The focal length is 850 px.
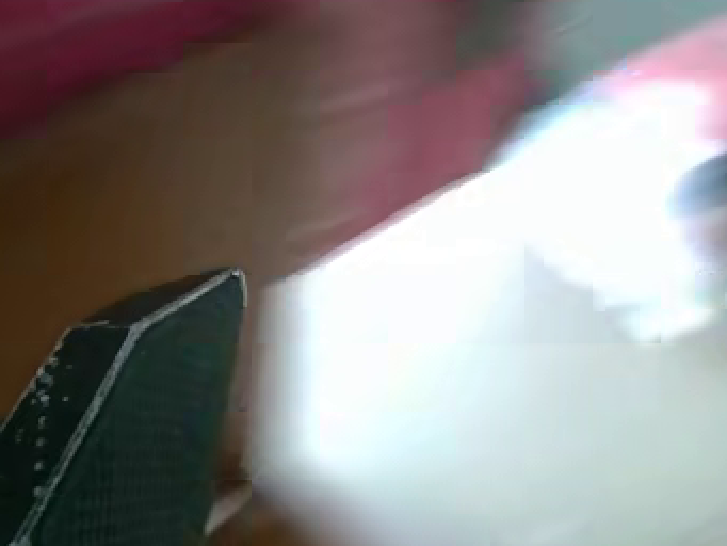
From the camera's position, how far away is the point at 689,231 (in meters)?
0.34

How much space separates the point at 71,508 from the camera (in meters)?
0.07

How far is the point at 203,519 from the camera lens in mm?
91

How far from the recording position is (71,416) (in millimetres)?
69

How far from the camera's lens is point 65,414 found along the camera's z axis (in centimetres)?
6.9

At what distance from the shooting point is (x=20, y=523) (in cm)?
6.2
